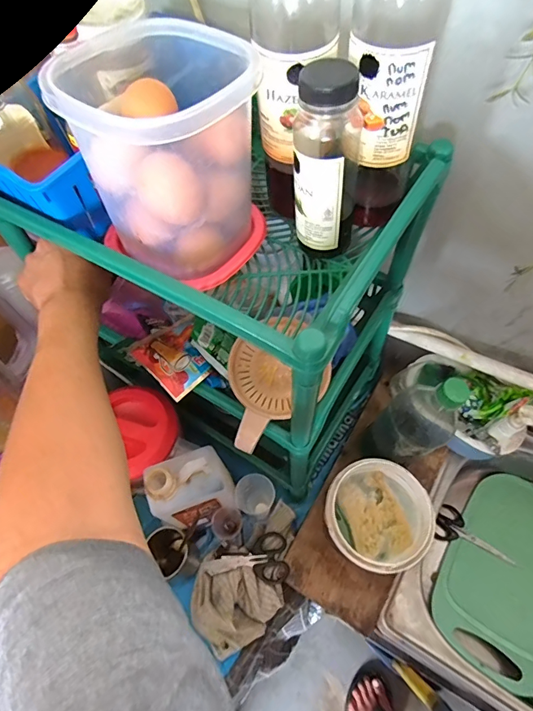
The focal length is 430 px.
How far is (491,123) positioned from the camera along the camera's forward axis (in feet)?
1.342

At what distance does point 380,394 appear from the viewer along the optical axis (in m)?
0.754

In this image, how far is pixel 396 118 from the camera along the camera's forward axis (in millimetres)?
325

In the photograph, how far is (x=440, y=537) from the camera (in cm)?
80.0

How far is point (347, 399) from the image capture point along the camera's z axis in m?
0.679

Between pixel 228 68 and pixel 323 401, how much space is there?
318mm

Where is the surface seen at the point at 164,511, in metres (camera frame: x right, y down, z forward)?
(-0.125, 0.192, 0.532)

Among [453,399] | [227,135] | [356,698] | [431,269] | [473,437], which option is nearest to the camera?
[227,135]

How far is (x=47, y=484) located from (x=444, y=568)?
73.6 centimetres

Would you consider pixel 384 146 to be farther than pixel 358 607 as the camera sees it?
No

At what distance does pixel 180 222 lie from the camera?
33.4cm

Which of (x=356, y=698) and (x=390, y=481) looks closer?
(x=390, y=481)

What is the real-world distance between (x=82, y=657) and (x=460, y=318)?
1.988 ft

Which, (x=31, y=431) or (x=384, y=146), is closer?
(x=31, y=431)

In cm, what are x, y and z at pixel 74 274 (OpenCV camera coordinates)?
(-19.6, -8.3, 44.2)

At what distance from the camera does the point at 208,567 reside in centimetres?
62.8

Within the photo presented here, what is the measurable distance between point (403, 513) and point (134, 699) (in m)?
0.488

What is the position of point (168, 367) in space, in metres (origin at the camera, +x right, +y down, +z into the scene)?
(-0.110, 0.013, 0.487)

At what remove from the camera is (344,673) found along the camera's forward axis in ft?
4.011

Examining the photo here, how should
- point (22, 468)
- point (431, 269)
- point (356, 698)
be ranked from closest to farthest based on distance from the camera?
point (22, 468)
point (431, 269)
point (356, 698)

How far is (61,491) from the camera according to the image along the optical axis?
0.281 meters

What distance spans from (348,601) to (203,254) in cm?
52.3

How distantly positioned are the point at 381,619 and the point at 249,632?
0.625 feet
